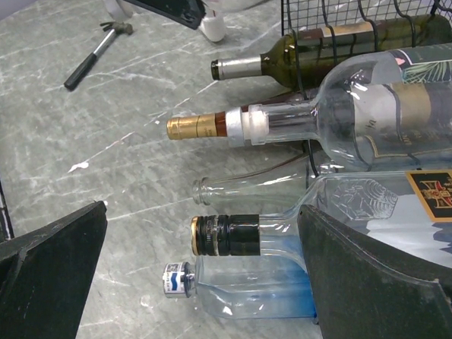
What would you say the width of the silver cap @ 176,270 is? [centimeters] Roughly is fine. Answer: 2 cm
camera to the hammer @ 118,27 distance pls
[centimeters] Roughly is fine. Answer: 62 cm
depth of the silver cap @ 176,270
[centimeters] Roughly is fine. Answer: 32 cm
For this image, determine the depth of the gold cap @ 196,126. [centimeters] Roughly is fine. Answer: 41 cm
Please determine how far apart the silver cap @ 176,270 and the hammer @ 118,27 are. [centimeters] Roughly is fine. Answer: 50 cm
